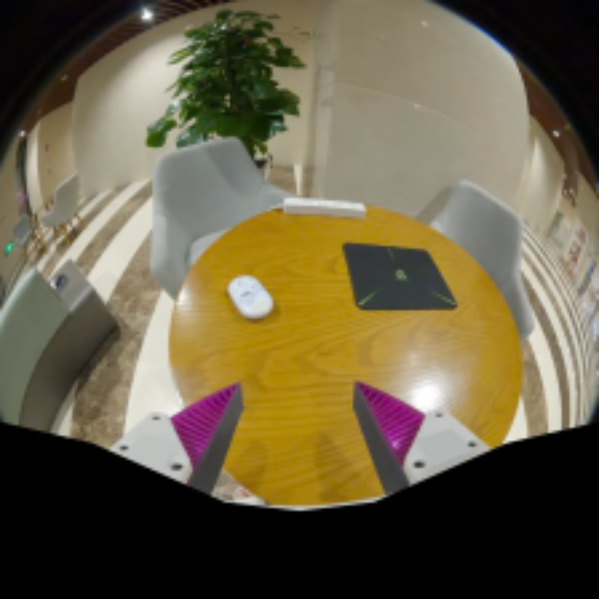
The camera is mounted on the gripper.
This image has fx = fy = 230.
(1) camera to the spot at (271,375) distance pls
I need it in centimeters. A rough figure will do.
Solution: 32 cm
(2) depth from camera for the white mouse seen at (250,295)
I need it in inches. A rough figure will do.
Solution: 15 in
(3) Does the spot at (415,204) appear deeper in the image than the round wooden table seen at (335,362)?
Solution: yes
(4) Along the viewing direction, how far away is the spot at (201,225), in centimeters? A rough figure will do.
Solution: 104 cm
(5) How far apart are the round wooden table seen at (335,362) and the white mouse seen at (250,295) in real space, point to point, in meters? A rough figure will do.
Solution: 0.18 m
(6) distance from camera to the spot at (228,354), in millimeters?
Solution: 340 mm
